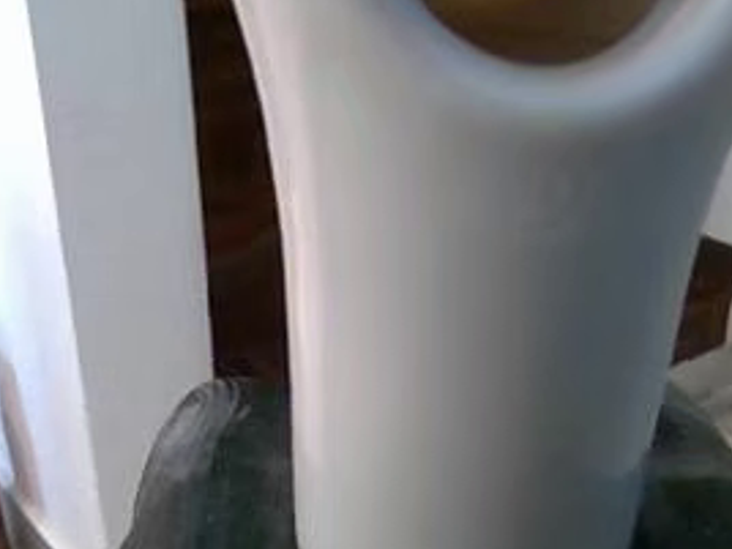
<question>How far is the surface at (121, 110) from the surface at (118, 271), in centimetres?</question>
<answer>15.3</answer>
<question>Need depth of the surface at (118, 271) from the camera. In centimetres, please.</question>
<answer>105.1</answer>
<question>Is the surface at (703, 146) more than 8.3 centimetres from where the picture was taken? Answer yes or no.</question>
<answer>No</answer>
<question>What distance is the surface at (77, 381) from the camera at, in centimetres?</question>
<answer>107.9</answer>
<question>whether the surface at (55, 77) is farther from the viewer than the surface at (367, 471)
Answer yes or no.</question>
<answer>Yes</answer>
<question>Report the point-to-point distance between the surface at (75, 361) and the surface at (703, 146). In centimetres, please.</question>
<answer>105.7</answer>
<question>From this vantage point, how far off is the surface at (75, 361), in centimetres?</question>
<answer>107.1</answer>
